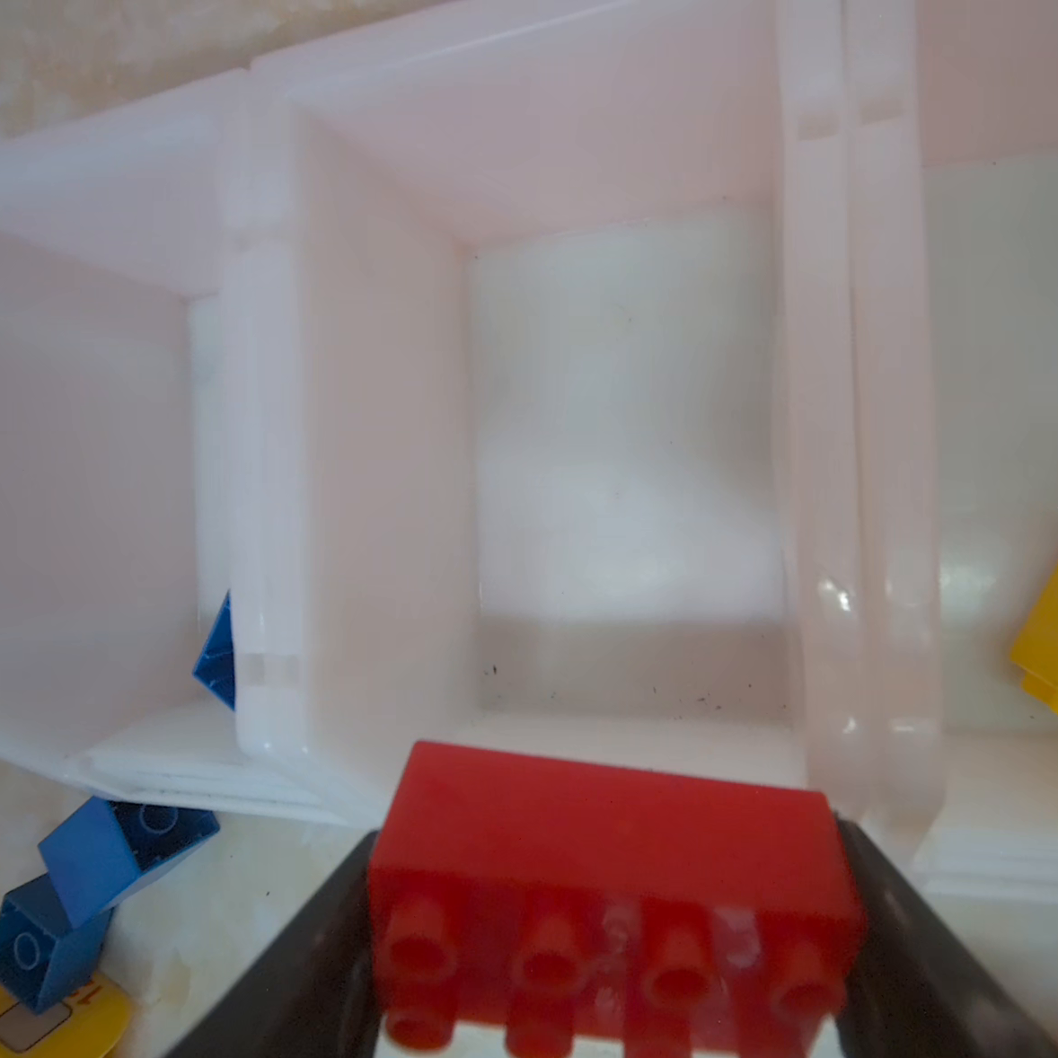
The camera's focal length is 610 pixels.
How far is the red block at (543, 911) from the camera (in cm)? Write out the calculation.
Real size ≈ 5.7 cm
Edge pixels: (369, 889), (856, 952)
Size in the image = sqrt((856 - 369)^2 + (952 - 889)^2) = 491 px
Distance from the camera = focal length * real size / size in the image = 610 * 5.7 / 491 = 7.1 cm
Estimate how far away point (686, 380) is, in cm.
18.3
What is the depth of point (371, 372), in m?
0.149
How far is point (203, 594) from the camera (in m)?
0.235
